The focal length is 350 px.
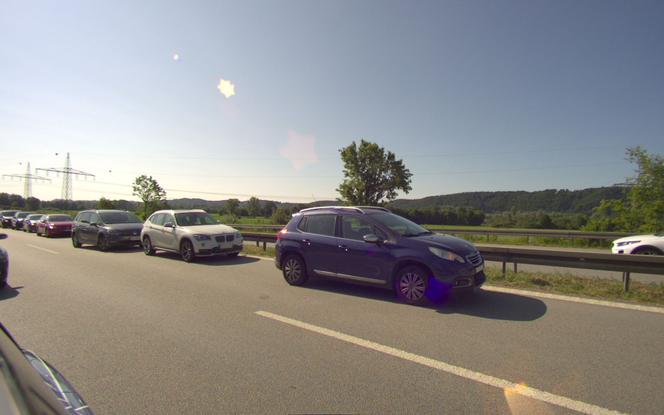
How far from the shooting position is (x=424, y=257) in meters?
5.21

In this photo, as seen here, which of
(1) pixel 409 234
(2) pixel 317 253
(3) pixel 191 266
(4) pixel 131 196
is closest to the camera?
(1) pixel 409 234

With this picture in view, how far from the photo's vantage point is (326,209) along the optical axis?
6.77 m

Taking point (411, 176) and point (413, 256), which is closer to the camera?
point (413, 256)

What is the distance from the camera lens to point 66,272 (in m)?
8.73

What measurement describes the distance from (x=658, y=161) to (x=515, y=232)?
892cm

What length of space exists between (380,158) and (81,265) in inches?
928

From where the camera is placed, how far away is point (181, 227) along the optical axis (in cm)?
1080

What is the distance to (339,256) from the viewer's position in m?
6.14

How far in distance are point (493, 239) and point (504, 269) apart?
16076mm

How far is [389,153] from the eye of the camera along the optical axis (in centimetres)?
3089

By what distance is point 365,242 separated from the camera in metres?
5.94

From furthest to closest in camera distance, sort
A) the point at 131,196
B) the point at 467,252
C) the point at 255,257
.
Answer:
the point at 131,196, the point at 255,257, the point at 467,252

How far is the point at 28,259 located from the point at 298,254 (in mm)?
10658

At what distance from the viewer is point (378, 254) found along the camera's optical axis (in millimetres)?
5650

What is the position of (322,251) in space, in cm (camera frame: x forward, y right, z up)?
(638, -8, -81)

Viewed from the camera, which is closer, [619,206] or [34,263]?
[34,263]

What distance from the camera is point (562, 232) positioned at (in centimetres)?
1734

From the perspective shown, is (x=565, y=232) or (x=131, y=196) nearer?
(x=565, y=232)

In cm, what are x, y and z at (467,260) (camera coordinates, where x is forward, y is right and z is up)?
(525, 213, -81)

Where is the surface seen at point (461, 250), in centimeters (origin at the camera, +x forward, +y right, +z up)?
(518, 202, -65)

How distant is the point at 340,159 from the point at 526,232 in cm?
1770

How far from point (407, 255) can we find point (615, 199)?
69.1ft
